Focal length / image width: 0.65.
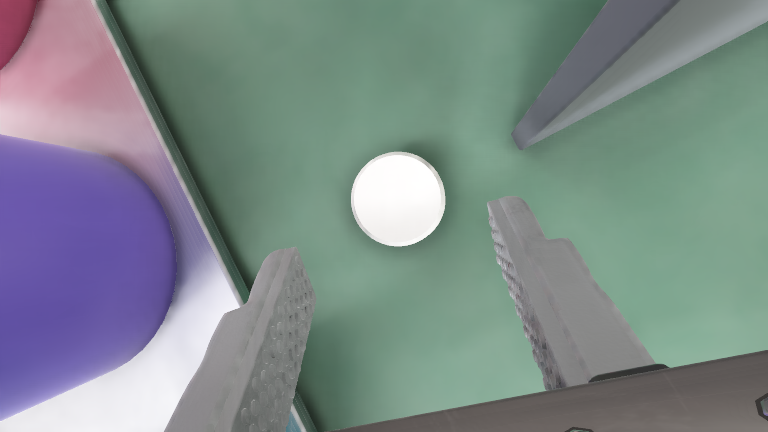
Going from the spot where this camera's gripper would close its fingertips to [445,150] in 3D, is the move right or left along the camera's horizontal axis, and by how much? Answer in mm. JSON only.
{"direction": "right", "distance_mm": 21}

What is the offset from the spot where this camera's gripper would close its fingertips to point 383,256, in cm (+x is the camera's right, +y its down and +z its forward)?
(-0.4, 0.6, 5.3)

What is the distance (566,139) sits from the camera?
0.643 ft

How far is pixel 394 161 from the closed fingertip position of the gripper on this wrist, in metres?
0.040

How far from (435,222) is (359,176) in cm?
3.2

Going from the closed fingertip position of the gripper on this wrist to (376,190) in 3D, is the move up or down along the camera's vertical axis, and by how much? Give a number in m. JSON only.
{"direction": "up", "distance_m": 0.020}

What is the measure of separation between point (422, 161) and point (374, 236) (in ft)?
0.104

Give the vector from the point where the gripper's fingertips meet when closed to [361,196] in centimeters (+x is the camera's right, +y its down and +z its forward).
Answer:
(-1.2, -1.8, 2.8)

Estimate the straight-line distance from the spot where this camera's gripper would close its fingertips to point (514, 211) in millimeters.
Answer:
38

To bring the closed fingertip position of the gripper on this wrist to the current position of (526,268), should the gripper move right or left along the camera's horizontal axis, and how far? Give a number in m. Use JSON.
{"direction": "right", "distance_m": 0.027}

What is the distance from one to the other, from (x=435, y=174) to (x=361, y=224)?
0.105ft

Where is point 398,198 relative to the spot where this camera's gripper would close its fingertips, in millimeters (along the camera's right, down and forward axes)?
(1, -17, 26)

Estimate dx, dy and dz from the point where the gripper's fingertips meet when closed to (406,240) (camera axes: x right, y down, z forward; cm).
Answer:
(0.4, -0.2, 2.6)

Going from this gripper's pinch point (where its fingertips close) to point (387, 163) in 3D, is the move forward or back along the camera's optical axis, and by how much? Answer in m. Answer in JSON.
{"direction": "forward", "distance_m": 0.027}

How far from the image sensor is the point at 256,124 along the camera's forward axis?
0.212 m

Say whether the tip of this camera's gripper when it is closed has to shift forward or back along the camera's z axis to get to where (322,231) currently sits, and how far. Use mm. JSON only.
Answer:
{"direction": "forward", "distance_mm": 56}

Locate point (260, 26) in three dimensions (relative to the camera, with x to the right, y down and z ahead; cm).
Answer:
(-5.2, -8.0, 21.2)

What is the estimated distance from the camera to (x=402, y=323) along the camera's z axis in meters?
0.204

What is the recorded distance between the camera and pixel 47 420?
211mm

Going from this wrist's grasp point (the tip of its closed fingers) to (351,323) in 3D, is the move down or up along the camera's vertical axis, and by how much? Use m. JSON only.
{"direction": "down", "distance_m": 0.033}
